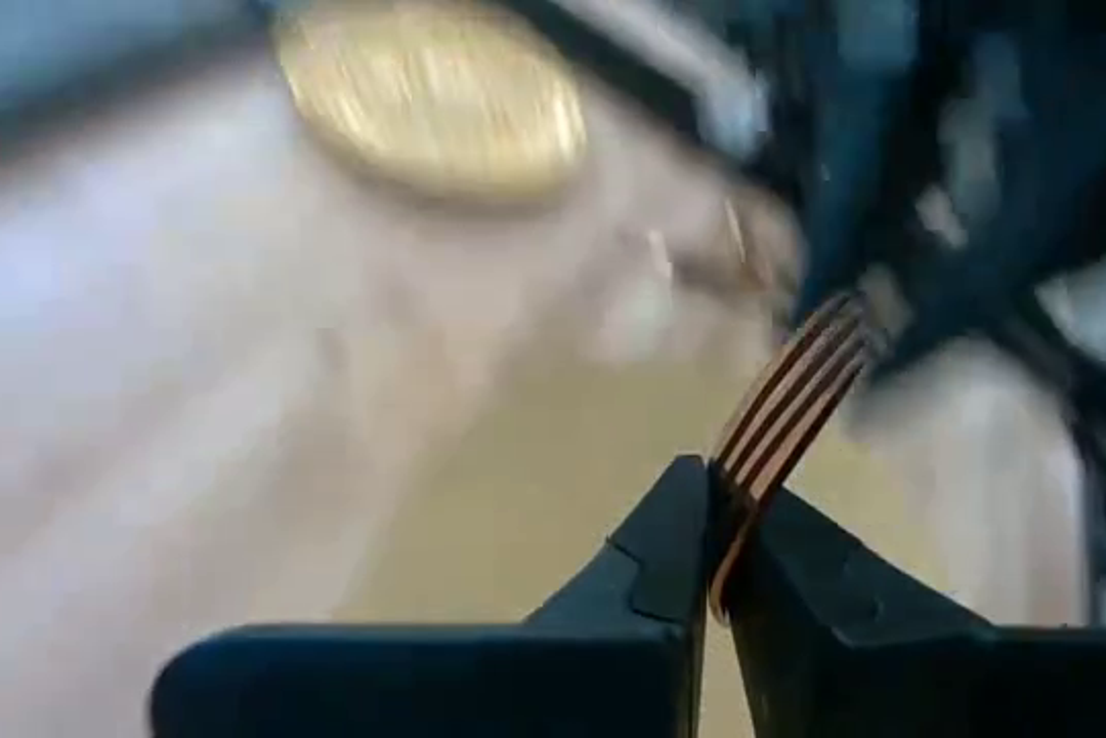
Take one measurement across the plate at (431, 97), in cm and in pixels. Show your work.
Physical span ~ 20.8 cm
Edge pixels: (290, 87), (580, 110)
Apparent span = sqrt((580 - 290)**2 + (110 - 87)**2) = 291 px
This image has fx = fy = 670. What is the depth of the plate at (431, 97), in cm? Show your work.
Depth = focal length * physical span / apparent span = 670 * 20.8 / 291 = 47.9 cm
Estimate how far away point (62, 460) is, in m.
0.275
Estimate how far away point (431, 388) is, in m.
0.359
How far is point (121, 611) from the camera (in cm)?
25.8
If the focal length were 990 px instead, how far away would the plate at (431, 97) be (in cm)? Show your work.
Depth = focal length * physical span / apparent span = 990 * 20.8 / 291 = 70.8 cm
